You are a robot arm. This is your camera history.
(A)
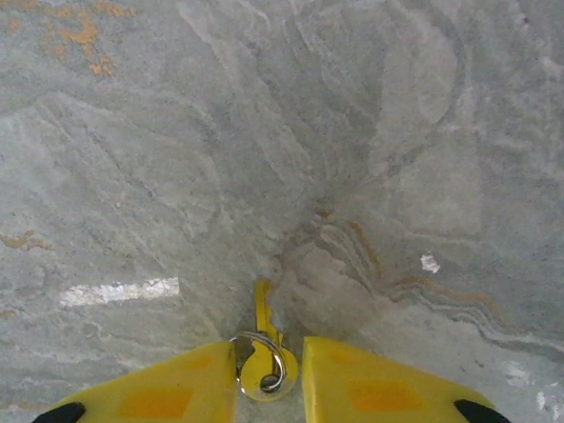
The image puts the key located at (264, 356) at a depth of 10 centimetres.
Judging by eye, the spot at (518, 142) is 8 centimetres from the camera.
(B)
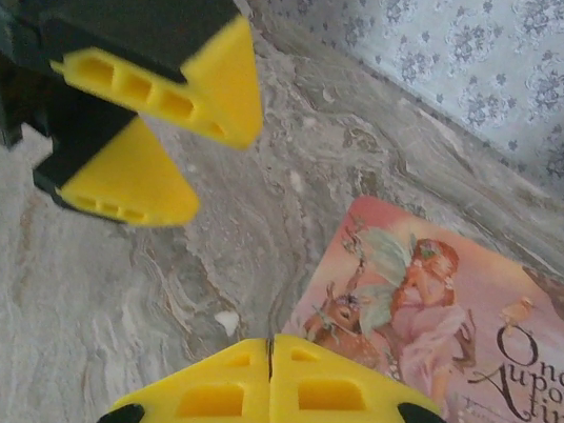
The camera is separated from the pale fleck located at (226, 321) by 33 centimetres.
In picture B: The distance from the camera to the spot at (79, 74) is 12 centimetres.
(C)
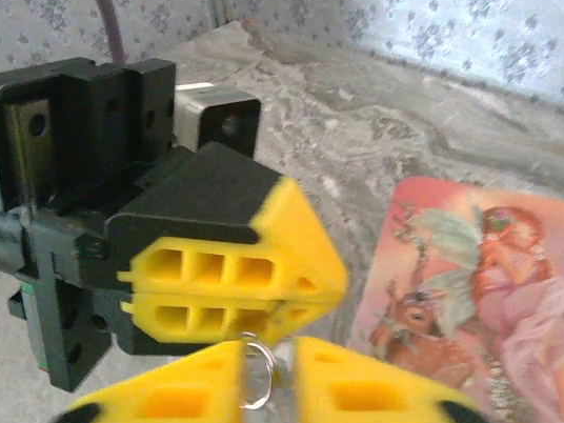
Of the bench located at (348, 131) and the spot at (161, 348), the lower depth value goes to the spot at (161, 348).
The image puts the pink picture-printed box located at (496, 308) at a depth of 21 centimetres.
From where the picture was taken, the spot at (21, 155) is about 10 centimetres away.
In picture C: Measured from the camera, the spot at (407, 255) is 24 centimetres away.
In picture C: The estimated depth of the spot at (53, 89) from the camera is 11 centimetres.
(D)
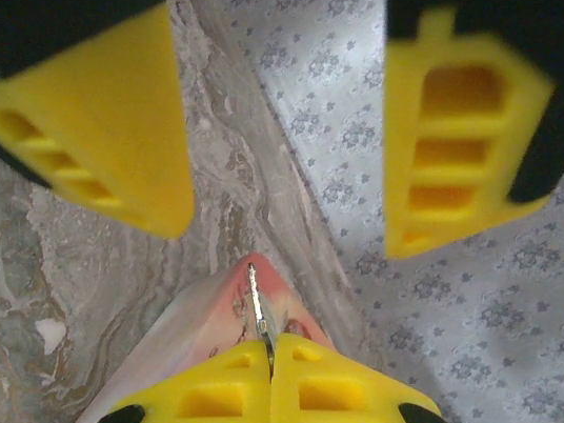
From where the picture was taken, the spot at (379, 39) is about 55 centimetres away.
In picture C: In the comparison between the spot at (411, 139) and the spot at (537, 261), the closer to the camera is the spot at (537, 261).
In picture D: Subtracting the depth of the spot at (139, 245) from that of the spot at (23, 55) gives -27 centimetres.
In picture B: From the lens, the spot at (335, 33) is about 67 centimetres away.
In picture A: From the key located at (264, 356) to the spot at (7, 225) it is 7 centimetres.
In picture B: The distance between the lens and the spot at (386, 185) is 47 centimetres.
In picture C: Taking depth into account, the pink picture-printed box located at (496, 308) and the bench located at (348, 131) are 30 centimetres apart.
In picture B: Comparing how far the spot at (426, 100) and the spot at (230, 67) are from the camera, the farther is the spot at (426, 100).
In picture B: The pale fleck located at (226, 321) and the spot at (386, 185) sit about 24 centimetres from each other.
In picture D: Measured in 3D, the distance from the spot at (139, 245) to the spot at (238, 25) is 46 centimetres.
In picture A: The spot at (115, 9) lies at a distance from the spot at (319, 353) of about 8 centimetres.
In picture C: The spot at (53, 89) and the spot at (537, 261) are 24 centimetres apart.
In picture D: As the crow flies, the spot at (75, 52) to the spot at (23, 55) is 1 centimetre.
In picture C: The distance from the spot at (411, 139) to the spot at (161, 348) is 40 centimetres.
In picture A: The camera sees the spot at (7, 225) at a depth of 9 centimetres.
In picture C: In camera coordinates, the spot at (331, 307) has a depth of 13 centimetres.
